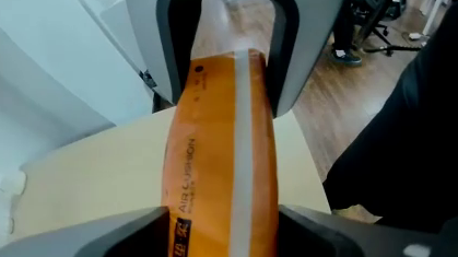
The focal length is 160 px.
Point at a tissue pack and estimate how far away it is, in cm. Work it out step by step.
Pixel: (219, 168)
Edges: (163, 178), (277, 182)
Span in pixels = √((277 − 163)² + (182 − 178)²) = 114 px
Actual span ≈ 6.4 cm
Distance from the camera = focal length × actual span ÷ span in pixels = 160 × 6.4 ÷ 114 = 9.0 cm
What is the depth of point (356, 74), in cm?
106.4
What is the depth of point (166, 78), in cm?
10.8
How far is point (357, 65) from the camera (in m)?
1.095
